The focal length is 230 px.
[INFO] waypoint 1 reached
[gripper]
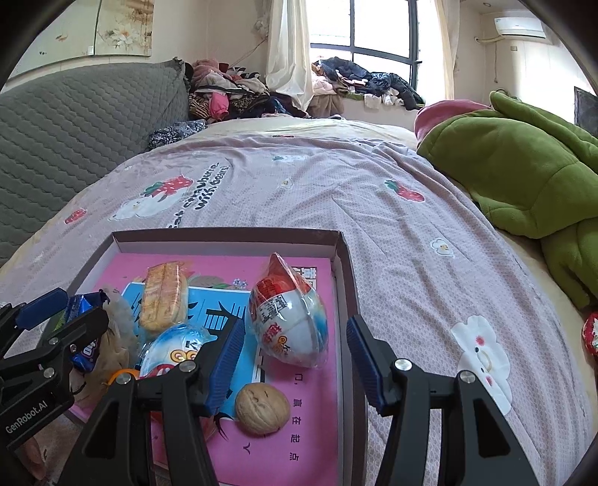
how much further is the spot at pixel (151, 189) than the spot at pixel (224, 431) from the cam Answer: The spot at pixel (151, 189) is farther from the camera than the spot at pixel (224, 431) by 27 centimeters.
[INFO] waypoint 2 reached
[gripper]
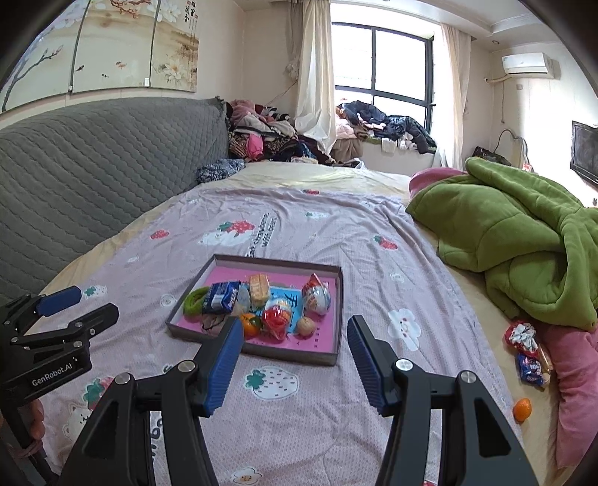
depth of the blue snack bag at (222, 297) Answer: The distance from the camera to the blue snack bag at (222, 297) is 36 centimeters.
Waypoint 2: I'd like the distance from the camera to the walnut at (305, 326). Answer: Seen from the camera, the walnut at (305, 326) lies at a depth of 36 centimeters.
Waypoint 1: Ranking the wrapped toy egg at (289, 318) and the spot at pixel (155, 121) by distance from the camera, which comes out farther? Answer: Out of the wrapped toy egg at (289, 318) and the spot at pixel (155, 121), the one further from the camera is the spot at pixel (155, 121).
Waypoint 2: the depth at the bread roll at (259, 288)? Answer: Relative to the camera, the bread roll at (259, 288) sits at a depth of 43 centimeters.
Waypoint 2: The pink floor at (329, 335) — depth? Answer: The pink floor at (329, 335) sits 37 centimeters from the camera.
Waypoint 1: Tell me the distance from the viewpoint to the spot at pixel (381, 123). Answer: The camera is separated from the spot at pixel (381, 123) by 210 centimeters.
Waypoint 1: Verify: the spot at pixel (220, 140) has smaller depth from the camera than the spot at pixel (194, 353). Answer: Nope
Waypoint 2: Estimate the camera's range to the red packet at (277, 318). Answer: Relative to the camera, the red packet at (277, 318) sits at a depth of 35 centimeters.
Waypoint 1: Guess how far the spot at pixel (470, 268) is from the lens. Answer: The spot at pixel (470, 268) is at a depth of 22 centimeters.
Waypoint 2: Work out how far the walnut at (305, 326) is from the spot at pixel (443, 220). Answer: The segment joining the walnut at (305, 326) and the spot at pixel (443, 220) has a length of 58 centimeters.
